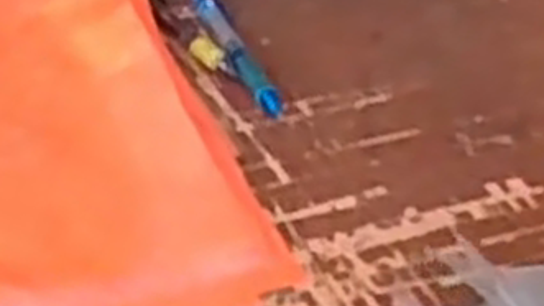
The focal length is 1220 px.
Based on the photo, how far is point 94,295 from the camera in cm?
45.8

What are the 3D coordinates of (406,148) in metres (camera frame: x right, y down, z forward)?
(0.059, -0.002, 0.546)

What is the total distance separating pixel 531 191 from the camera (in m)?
0.521

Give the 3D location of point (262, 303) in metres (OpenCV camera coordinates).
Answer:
(-0.004, 0.056, 0.458)

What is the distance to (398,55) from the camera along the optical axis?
616 mm

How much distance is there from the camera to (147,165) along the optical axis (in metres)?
0.525

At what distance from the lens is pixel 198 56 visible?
60.2 centimetres

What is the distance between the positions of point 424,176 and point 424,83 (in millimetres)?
78

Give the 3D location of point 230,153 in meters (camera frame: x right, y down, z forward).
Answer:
(-0.018, 0.000, 0.534)

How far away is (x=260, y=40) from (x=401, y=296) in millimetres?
208

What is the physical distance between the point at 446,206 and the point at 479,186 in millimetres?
21

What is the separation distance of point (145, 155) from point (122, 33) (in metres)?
0.090

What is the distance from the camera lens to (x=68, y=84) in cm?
57.3

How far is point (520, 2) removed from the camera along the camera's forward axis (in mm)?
658

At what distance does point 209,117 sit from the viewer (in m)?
0.557

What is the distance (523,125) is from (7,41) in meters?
0.253

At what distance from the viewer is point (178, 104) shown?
22.02 inches

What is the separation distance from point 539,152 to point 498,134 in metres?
0.020
